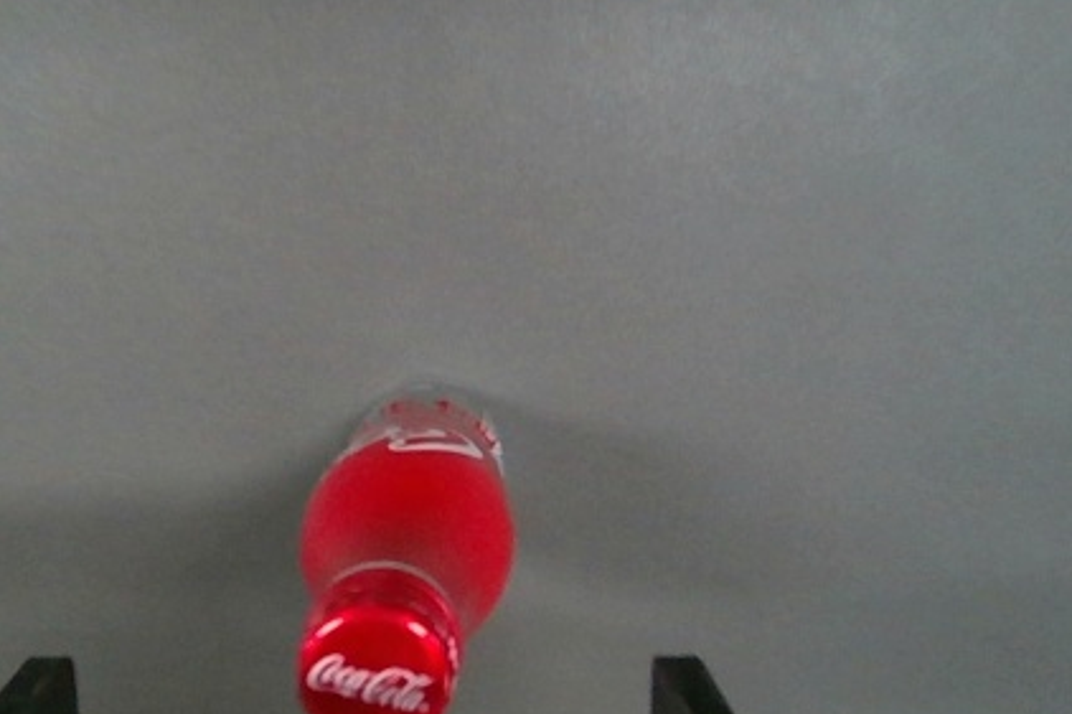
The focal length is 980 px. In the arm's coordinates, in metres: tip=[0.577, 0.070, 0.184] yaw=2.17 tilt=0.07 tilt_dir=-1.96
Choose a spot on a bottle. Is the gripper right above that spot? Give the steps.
Bottle: pixel (407, 527)
Spot straight below the gripper: (356, 667)
Gap right in the picture: about 0.007 m
Gap up in the picture: about 0.011 m
Picture right, in the arm's axes = (cos(yaw), sin(yaw)) = (cos(2.17), sin(2.17)) = (-0.564, 0.826)
Picture up, in the arm's axes = (-sin(yaw), cos(yaw)) = (-0.826, -0.564)
Move = gap right * picture right + gap up * picture up = 0.007 * (-0.564, 0.826) + 0.011 * (-0.826, -0.564) = (-0.013, 0.000) m
Goal = tip + move = (0.577, 0.070) + (-0.013, 0.000) = (0.564, 0.070) m
Distance to move = sqrt((-0.013)^2 + 0.000^2) = 0.013 m
Lined up (within 0.02 m)? 0.013 < 0.02, so yes
